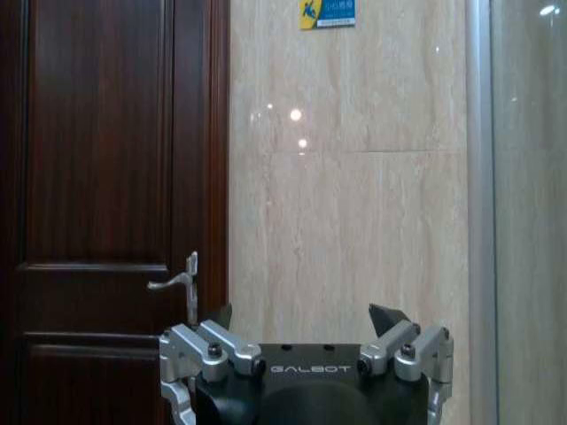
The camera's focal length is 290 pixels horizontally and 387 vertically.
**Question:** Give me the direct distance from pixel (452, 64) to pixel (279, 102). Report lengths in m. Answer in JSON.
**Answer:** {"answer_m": 0.383}

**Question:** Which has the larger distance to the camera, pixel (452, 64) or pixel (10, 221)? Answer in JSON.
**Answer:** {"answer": "pixel (10, 221)"}

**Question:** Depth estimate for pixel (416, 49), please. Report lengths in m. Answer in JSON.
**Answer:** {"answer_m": 0.626}

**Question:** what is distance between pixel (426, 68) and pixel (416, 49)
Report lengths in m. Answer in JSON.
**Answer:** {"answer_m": 0.039}

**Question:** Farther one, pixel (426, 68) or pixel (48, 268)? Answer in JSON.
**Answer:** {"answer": "pixel (48, 268)"}

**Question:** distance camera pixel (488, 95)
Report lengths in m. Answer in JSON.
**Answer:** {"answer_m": 0.572}

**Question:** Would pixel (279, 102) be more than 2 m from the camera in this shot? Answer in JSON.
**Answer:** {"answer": false}

